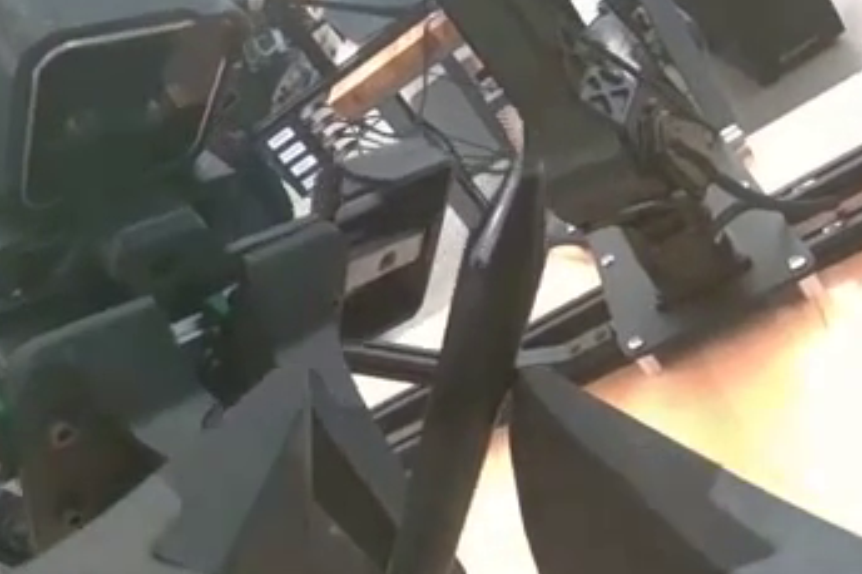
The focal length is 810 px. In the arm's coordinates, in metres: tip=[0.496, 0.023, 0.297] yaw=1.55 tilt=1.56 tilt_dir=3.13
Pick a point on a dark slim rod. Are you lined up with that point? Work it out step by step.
Dark slim rod: at (494, 256)
Spot straight below the gripper: (437, 435)
Error right in the image ≈ 0.020 m
Error up in the image ≈ -0.001 m
Image right, in the arm's axes = (cos(yaw), sin(yaw)) = (cos(1.55), sin(1.55)) = (0.021, 1.000)
Image up, in the arm's axes = (-sin(yaw), cos(yaw)) = (-1.000, 0.021)
Move = error right * image right + error up * image up = 0.020 * (0.021, 1.000) + (-0.001) * (-1.000, 0.021) = (0.001, 0.020) m
Target = tip + move = (0.496, 0.023) + (0.001, 0.020) = (0.497, 0.043) m
Distance to move = sqrt(0.001^2 + 0.020^2) = 0.02002 m
Lined up (within 0.02 m)? 0.02002 >= 0.02, so no
